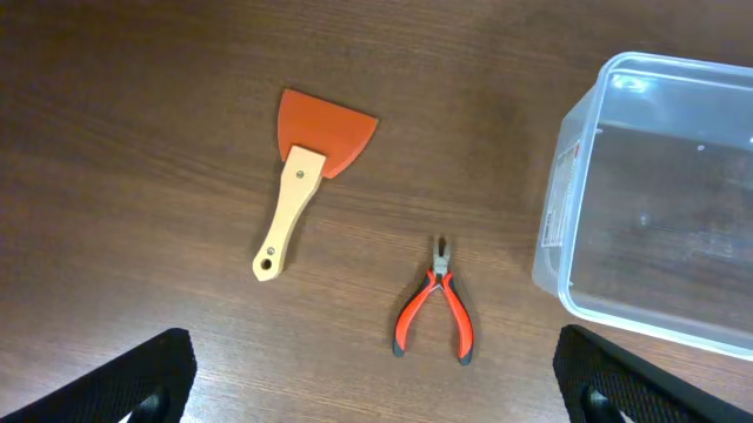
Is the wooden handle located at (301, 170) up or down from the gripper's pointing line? Down.
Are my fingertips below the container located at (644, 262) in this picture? Yes.
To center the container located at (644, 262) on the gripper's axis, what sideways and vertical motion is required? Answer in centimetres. 23.9 centimetres right, 11.8 centimetres down.
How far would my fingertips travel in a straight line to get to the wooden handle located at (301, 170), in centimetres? 28.2 centimetres.
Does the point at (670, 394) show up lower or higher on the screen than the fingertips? Lower.
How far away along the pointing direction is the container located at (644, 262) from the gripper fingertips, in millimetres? 215 millimetres.
